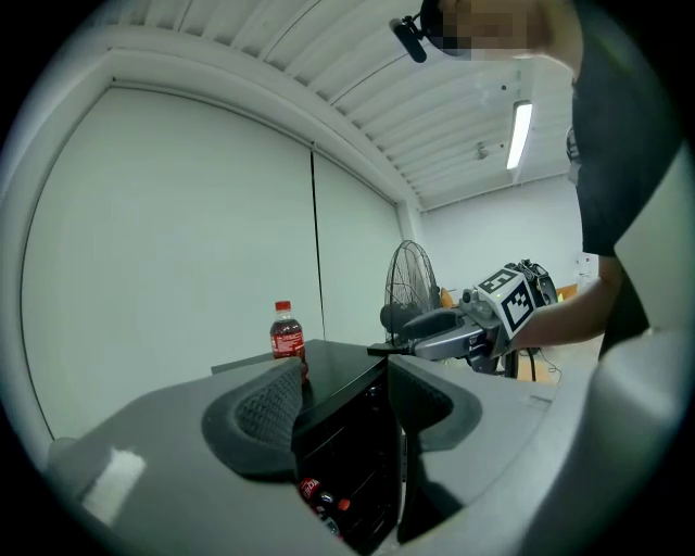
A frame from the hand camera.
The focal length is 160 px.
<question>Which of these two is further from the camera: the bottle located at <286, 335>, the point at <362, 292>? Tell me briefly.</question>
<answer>The point at <362, 292> lies farther out.</answer>
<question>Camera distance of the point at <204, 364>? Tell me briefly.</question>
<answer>About 548mm.</answer>
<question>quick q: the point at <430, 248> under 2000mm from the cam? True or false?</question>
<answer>False</answer>
